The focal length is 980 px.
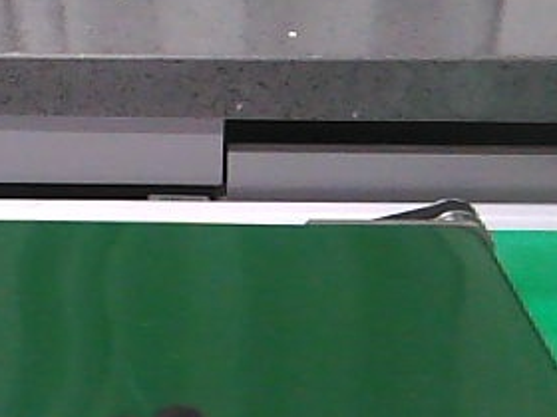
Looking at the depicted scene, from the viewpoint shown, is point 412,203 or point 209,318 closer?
point 209,318

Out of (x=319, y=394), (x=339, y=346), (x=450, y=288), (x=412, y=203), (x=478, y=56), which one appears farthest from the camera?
(x=412, y=203)

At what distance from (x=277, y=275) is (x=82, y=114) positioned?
23.4cm

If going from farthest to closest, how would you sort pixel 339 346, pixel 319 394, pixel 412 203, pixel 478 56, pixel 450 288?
pixel 412 203 > pixel 478 56 > pixel 450 288 > pixel 339 346 > pixel 319 394

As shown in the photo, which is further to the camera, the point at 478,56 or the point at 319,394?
the point at 478,56

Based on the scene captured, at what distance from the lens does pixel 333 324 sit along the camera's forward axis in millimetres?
363

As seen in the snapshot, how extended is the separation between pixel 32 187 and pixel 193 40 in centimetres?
13.8

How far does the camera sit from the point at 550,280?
1.697 feet

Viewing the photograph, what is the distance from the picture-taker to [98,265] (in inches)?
15.40

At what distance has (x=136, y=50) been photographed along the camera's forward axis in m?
0.58

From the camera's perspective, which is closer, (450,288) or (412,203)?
(450,288)

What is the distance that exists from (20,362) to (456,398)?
145mm

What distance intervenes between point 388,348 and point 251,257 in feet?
0.26

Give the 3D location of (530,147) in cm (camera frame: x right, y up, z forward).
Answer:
(15.1, 3.7, 62.8)

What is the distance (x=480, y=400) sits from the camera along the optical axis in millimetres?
327

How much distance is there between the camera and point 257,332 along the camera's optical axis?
35.4cm

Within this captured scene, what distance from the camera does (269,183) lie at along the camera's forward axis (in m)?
0.62

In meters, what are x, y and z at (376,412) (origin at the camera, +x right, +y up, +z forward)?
(0.031, -0.065, 0.318)

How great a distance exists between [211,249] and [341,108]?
0.671 feet

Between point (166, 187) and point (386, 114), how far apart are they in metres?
0.14

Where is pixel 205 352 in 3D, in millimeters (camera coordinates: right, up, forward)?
(-25, -50, 342)

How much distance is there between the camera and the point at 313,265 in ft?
1.32

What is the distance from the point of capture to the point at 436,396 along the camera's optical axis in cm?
32.8
